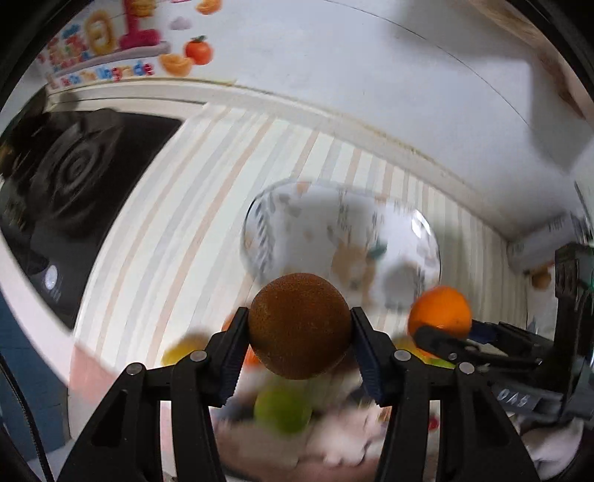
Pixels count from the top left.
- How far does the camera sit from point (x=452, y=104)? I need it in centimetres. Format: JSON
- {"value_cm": 22.0}
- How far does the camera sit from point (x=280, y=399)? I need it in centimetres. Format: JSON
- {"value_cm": 19.7}
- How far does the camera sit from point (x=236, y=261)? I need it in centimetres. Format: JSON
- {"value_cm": 27.3}
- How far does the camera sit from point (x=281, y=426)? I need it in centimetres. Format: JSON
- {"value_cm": 18.4}
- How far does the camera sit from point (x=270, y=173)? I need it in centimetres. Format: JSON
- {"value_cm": 31.8}
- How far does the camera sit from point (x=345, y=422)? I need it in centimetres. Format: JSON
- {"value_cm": 23.2}
